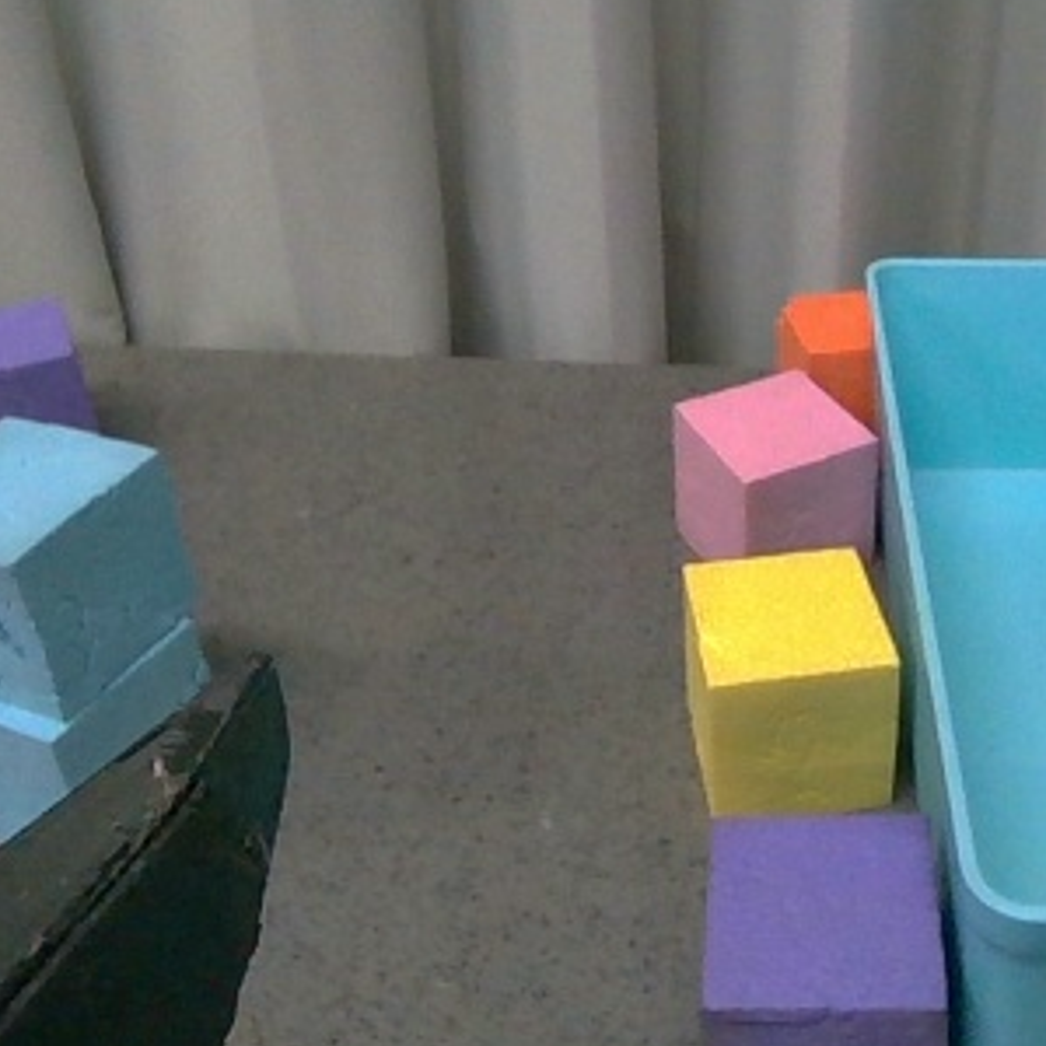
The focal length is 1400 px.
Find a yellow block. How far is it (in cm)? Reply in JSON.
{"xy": [795, 662], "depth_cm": 42.6}
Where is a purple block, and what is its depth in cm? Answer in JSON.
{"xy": [827, 967], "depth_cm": 33.8}
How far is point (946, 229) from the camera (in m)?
0.724
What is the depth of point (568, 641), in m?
0.529
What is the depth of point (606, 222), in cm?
67.7
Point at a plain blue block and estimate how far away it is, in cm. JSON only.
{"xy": [8, 764], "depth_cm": 41.9}
